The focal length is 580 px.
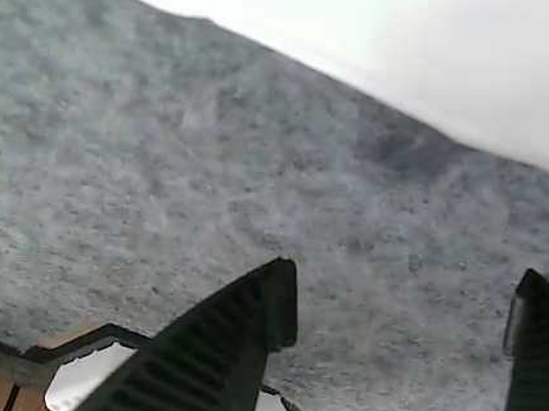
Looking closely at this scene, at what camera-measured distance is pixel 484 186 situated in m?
0.121

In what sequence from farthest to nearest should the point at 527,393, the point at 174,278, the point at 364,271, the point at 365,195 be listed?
the point at 174,278 → the point at 364,271 → the point at 365,195 → the point at 527,393

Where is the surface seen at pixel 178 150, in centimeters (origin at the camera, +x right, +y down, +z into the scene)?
(-2.2, -1.3, 13.9)

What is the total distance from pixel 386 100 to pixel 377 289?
2.58 inches

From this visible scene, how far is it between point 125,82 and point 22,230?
0.080 m

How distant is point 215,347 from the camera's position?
0.339 ft

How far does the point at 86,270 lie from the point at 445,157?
12.5 centimetres

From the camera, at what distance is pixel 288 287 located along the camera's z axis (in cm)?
12.5

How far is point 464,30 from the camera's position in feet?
0.315

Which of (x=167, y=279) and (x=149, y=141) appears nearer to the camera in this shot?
(x=149, y=141)

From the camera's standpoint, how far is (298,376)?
209 mm

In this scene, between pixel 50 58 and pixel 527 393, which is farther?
pixel 50 58

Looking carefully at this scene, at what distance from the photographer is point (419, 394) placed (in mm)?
200

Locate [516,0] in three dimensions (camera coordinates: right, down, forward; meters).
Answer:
(0.039, -0.033, 0.089)

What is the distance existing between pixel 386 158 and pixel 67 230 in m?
0.103

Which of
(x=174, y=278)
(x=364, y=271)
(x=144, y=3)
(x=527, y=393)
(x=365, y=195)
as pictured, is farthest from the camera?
(x=174, y=278)

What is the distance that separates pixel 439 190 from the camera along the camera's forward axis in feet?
0.412

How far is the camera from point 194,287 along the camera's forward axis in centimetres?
18.4

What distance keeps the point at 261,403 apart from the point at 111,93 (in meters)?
0.141

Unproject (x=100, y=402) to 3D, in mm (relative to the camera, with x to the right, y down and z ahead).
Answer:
(-25, 29, 90)

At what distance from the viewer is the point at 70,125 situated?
5.61 inches

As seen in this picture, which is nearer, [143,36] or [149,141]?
[143,36]

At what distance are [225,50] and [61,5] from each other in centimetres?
3.3
